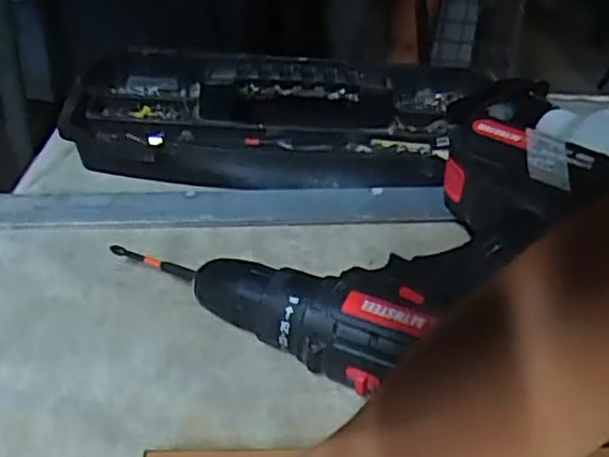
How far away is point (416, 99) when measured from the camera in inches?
24.74

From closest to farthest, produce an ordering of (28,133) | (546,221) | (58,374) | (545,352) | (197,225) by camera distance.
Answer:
(545,352) → (58,374) → (546,221) → (197,225) → (28,133)

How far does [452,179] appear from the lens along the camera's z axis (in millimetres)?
467

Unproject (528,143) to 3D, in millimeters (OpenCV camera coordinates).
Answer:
(143, -54, 434)

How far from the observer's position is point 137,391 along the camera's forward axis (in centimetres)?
36.6

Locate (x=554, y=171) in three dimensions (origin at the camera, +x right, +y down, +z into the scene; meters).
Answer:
(0.155, -0.036, 0.421)

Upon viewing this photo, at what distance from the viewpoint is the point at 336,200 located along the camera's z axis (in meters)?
0.51

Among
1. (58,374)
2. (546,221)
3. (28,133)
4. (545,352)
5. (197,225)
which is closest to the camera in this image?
(545,352)

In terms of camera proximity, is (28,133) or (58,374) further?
(28,133)

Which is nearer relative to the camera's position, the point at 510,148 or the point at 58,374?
the point at 58,374

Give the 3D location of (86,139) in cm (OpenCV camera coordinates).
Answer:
(-16.5, -6.7, 52.3)

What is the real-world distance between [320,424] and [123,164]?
0.27 metres

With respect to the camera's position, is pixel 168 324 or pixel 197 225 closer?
pixel 168 324

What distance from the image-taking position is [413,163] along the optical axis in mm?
506

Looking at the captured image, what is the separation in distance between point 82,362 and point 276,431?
0.381 feet

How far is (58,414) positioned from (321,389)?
5.35 inches

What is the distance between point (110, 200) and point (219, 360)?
0.18 meters

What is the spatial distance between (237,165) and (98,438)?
23.5 cm

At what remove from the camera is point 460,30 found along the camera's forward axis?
2007 millimetres

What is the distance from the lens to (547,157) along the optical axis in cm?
42.4

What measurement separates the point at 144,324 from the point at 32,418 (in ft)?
0.28

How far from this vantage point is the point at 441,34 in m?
1.99

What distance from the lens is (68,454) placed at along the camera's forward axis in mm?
331
